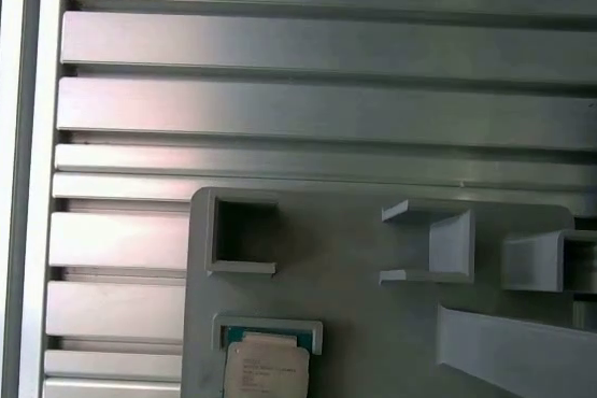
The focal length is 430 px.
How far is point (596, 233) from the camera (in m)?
0.202
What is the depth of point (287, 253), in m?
0.238
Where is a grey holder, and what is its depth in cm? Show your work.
Pixel: (545, 261)
Endpoints: (549, 232), (549, 290)
Size in the image = 290 - 232 = 58 px
Real size ≈ 2.8 cm
Depth = focal length × real size / size in the image = 430 × 2.8 / 58 = 20.8 cm
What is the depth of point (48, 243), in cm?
24.8
